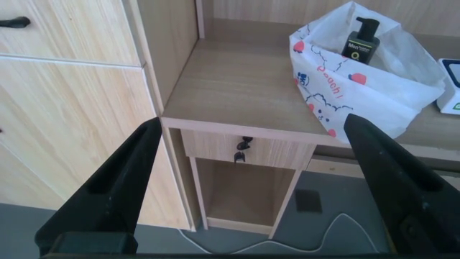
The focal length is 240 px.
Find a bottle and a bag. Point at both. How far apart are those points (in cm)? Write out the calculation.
Bottle: pixel (361, 45), depth ≈ 47.6 cm
Bag: pixel (382, 91), depth ≈ 37.5 cm
Offset across the image ≈ 11.3 cm
Depth offset = 47.6 - 37.5 = 10.1 cm
Distance = √(offset across the image² + depth offset²) = √(11.3² + 10.1²) = 15.2 cm
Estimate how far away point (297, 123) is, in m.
0.45
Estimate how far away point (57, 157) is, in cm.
61.0
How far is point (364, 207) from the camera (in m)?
1.02
